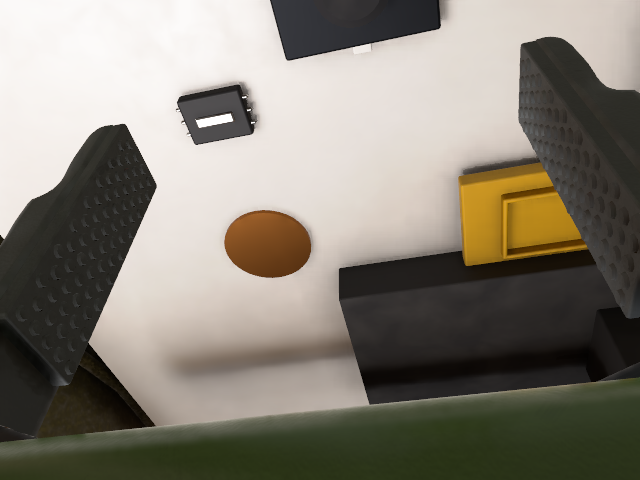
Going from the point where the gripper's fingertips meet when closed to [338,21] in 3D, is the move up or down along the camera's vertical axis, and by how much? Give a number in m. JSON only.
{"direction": "up", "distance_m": 0.096}

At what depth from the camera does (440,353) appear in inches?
19.45

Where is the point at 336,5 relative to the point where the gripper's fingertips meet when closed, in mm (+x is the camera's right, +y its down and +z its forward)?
(9, -102, 157)

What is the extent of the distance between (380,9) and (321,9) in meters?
0.034

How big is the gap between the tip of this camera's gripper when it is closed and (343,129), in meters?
0.248

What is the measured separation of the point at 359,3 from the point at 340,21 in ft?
0.049

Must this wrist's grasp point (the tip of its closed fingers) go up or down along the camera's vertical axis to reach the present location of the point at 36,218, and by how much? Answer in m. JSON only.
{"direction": "down", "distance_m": 0.027}

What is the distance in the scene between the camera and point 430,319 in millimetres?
462

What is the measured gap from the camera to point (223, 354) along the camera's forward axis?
568 mm

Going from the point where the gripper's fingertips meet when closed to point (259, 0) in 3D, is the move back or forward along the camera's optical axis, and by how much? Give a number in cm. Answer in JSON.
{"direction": "forward", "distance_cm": 18.5}

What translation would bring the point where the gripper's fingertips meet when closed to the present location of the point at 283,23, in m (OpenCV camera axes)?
(-0.023, -0.102, 0.182)

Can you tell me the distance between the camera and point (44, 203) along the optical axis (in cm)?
11.7

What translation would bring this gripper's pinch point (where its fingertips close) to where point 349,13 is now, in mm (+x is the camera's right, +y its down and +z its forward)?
(17, -99, 160)

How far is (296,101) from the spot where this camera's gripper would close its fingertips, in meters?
0.239

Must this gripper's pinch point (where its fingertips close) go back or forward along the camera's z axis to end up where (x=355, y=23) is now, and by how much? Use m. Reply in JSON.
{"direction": "forward", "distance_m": 0.165}

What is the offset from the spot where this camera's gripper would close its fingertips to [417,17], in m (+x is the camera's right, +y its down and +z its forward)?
(0.060, -0.104, 0.178)

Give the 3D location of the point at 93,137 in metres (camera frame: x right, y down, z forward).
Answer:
(-0.060, -0.027, 0.139)

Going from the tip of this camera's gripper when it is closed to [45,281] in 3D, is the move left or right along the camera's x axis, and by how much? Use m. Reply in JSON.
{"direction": "left", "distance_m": 0.053}

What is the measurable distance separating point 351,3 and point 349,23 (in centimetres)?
1.2

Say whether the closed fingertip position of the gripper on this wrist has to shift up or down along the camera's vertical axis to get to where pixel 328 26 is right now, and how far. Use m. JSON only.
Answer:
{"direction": "up", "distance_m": 0.101}
